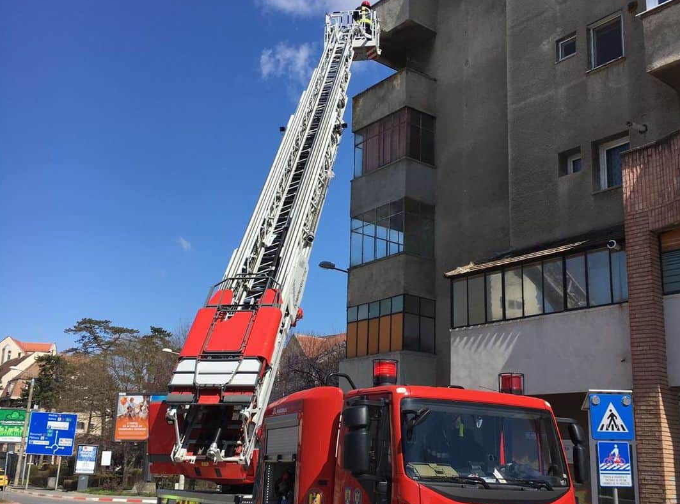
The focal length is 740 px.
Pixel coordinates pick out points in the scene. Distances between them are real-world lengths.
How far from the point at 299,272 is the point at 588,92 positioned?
1111cm

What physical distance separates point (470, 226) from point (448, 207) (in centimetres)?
141

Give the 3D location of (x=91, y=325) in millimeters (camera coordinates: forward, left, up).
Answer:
(72080, 24203, -7142)

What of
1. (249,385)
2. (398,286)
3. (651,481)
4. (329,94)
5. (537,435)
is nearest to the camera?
(537,435)

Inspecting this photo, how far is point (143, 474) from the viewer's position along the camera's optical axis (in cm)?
4398

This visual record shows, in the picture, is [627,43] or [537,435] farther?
[627,43]

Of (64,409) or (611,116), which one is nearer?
(611,116)

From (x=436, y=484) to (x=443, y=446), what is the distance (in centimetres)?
44

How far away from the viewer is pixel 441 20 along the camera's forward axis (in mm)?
29370

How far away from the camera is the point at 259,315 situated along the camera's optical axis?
12904 millimetres

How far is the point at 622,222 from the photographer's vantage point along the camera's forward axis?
19071mm

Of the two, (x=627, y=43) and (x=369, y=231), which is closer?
(x=627, y=43)

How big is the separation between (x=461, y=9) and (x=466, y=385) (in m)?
15.8

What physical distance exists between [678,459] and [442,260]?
1285cm

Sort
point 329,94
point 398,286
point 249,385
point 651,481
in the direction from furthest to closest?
point 398,286 → point 329,94 → point 651,481 → point 249,385

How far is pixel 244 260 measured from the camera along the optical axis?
1497 centimetres

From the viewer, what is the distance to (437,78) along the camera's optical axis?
28.9 metres

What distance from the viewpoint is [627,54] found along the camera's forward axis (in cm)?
2027

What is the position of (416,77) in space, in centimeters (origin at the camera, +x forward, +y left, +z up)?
(2828, -294, 671)

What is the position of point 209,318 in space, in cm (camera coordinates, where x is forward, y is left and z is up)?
(1299, 229, -116)

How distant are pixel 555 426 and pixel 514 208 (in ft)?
50.2

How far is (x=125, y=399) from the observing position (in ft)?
128

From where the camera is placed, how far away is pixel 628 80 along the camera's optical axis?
20.2 m
